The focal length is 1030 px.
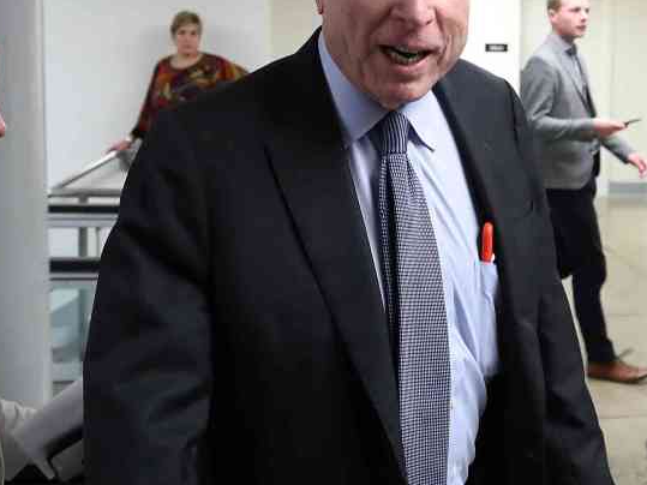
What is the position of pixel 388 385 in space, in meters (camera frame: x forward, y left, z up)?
(1.10, -0.07, -0.15)

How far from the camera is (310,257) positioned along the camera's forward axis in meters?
1.09

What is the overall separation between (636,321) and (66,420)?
17.2 feet

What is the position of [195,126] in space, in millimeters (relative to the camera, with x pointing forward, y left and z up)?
(1114, 137, 124)

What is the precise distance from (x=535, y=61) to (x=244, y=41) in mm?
3800

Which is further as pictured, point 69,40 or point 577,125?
point 69,40

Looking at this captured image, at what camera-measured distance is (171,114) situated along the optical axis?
3.71 feet

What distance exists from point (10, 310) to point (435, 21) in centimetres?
160

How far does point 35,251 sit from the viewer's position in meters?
2.49

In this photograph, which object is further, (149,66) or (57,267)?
(149,66)

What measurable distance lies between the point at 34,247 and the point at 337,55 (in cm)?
150

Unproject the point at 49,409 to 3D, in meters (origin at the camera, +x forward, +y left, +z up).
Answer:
(1.35, 0.35, -0.21)

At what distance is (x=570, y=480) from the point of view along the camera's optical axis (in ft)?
4.61

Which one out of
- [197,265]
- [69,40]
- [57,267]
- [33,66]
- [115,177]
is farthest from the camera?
[69,40]

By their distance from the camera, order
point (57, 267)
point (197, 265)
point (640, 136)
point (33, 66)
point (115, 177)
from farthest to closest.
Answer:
point (640, 136) → point (115, 177) → point (57, 267) → point (33, 66) → point (197, 265)

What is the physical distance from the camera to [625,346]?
5547 mm

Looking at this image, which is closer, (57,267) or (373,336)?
(373,336)

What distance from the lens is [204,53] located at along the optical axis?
24.5ft

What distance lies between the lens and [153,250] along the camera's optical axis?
3.53ft

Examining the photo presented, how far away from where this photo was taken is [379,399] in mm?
1088

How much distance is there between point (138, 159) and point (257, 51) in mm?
6915

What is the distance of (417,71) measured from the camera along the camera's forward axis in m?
1.12

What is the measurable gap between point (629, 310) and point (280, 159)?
564 centimetres
